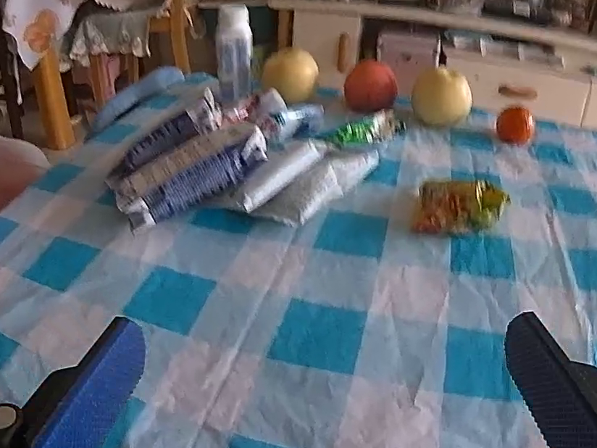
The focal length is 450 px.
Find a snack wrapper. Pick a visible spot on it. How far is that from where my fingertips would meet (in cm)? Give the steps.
Where the fingertips would meet: pixel (331, 319), depth ~ 12.9 cm
Snack wrapper: pixel (214, 162), depth ~ 37.1 cm
Forward = object depth - fingertip depth = 37.1 - 12.9 = 24.2 cm
Right of the fingertips ~ -9.8 cm
Down from the fingertips ~ -6.5 cm
Total distance = sqrt(forward**2 + right**2 + down**2) = sqrt(24.2**2 + (-9.8)**2 + (-6.5)**2) = 26.9 cm
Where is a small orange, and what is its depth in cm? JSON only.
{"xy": [515, 122], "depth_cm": 52.6}
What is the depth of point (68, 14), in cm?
118.8
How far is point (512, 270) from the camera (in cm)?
34.9
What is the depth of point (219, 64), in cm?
57.5
